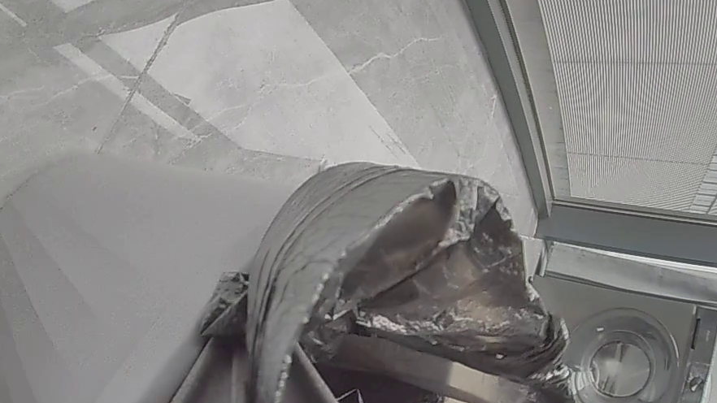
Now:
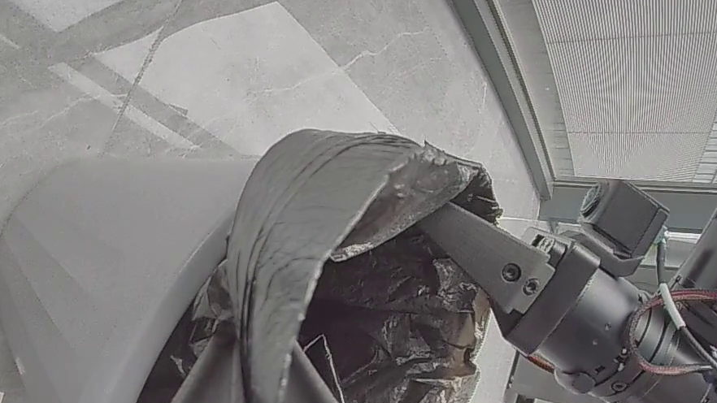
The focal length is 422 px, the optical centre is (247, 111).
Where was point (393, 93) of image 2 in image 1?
[405, 97]
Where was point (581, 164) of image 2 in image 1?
[579, 185]
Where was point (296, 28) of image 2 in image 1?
[314, 23]
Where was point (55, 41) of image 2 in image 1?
[65, 18]
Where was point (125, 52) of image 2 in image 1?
[138, 34]
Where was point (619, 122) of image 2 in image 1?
[624, 146]
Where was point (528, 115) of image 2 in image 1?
[534, 132]
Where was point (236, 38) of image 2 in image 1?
[253, 28]
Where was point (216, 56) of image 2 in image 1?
[232, 45]
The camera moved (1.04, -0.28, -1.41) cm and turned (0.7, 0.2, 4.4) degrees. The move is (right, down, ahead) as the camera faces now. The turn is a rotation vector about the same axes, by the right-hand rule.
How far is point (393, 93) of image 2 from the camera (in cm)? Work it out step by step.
Same point in image 1: (405, 97)
Lens distortion: small
Corrected for the turn = (405, 97) rotated by (-0.7, -0.2, -4.4) degrees = (402, 90)
Disparity in x = 402 - 393 = 9 px, too small to triangulate
Estimated depth: about 65.5 cm
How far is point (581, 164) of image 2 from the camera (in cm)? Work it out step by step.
Same point in image 1: (579, 185)
Lens distortion: too large to triangulate
Estimated depth: about 131.2 cm
